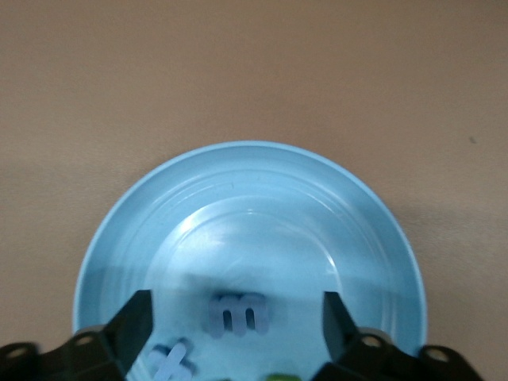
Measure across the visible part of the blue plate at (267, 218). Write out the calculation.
Actual size ~ 18.6 cm
Edge pixels: (84, 261), (414, 261)
Size in the image = 414 - 84 = 330 px
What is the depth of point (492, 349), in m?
0.198
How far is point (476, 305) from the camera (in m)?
0.200
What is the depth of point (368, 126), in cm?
20.7
